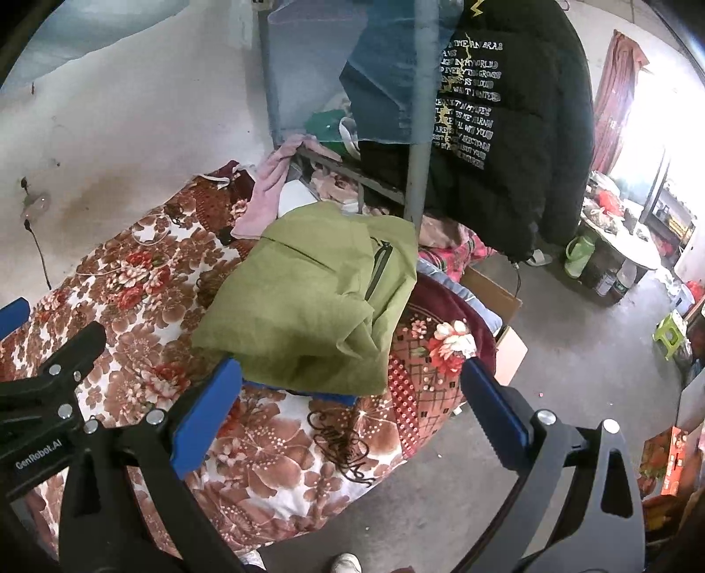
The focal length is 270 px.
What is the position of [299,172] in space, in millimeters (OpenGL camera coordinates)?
(-209, 452, -1000)

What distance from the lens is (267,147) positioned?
3.759ft

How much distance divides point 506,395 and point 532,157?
1.565 ft

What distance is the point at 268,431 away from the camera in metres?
0.470

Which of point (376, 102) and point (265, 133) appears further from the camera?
point (265, 133)

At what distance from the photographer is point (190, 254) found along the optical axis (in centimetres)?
87.7

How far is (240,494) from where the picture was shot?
0.370 metres

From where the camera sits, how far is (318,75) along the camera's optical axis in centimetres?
100.2

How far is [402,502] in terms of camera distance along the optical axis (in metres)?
0.764

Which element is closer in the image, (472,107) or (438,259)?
(472,107)

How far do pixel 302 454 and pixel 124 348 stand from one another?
0.657 metres

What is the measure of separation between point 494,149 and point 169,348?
917 mm

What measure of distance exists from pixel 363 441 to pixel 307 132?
1188 millimetres

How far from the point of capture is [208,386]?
85 mm

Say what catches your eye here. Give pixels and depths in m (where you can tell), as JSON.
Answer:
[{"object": "blue cloth", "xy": [388, 75], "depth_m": 0.499}, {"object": "black padded jacket", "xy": [507, 124], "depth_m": 0.371}, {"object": "bunk-bed post", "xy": [417, 176], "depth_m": 0.574}, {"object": "cardboard box", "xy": [498, 309]}]

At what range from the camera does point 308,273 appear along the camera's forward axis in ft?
1.408

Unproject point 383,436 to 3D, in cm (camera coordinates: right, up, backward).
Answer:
(5.8, -28.0, -44.4)

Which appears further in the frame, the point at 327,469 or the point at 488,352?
the point at 488,352
